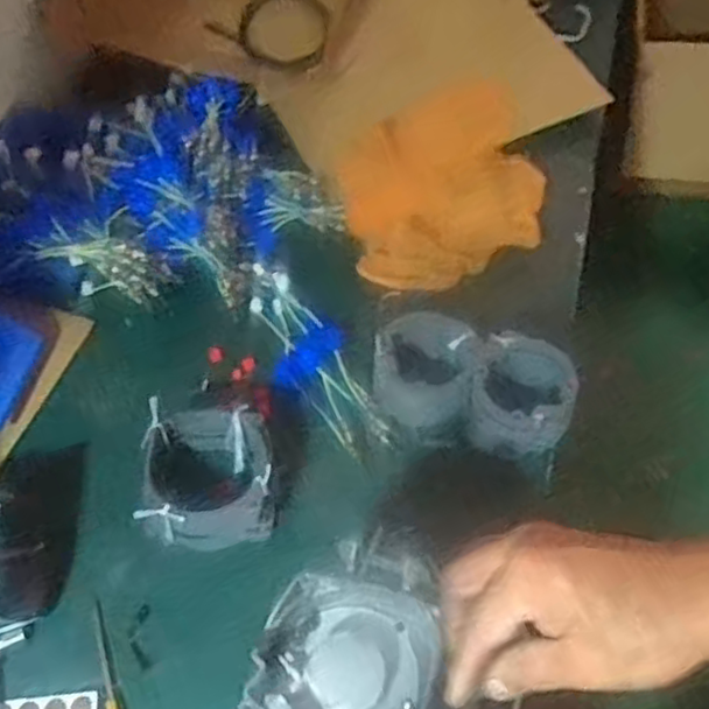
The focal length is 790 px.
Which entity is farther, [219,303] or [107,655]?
[219,303]

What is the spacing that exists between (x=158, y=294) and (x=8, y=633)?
0.383 metres

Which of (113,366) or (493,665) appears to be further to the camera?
(113,366)

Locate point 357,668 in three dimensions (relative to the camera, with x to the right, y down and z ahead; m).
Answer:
(0.002, 0.212, 0.537)

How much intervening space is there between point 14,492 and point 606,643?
24.62 inches

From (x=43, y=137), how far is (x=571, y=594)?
0.880m

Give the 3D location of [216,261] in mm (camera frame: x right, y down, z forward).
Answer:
(-162, -109, 923)

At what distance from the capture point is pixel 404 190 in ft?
3.171

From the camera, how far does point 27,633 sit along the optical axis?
0.731 metres

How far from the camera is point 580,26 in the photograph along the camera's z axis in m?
1.095

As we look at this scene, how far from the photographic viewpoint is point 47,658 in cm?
72.5

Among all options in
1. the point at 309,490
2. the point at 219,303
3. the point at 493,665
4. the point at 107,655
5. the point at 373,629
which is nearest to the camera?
the point at 493,665

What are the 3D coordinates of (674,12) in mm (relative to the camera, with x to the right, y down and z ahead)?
(906, -968, 2212)

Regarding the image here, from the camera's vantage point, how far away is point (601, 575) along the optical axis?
36.1 cm

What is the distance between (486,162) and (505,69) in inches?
7.24

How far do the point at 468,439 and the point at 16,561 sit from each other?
45.6cm

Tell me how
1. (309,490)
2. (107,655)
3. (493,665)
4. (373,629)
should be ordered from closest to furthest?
(493,665) → (373,629) → (107,655) → (309,490)

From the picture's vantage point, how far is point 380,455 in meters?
0.813

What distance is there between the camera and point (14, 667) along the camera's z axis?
2.369ft

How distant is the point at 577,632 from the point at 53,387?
0.682 meters

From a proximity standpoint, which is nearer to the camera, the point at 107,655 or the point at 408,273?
the point at 107,655

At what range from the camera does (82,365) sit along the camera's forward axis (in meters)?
0.895

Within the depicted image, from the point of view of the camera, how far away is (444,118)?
1000mm
